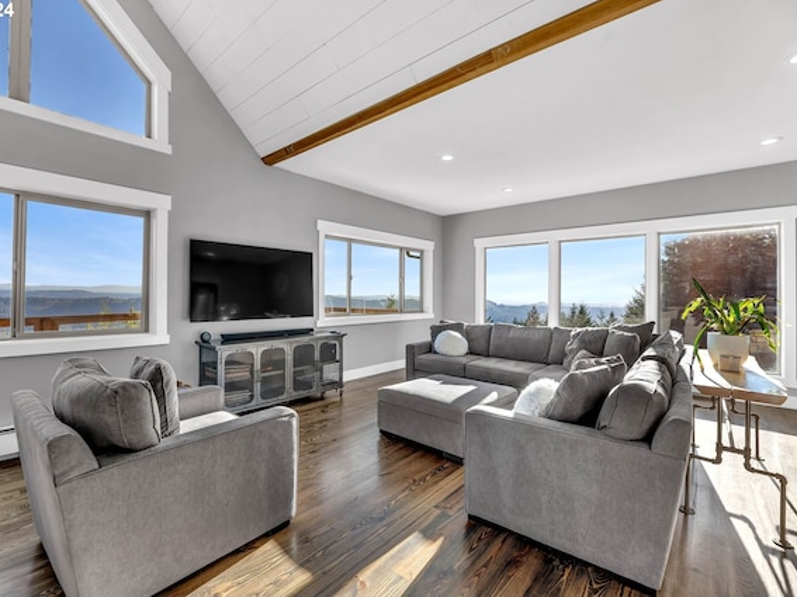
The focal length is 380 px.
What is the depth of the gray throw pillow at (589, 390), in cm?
177.2
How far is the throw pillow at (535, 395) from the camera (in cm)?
205.1
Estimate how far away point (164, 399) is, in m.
1.70
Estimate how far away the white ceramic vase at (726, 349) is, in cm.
230.9
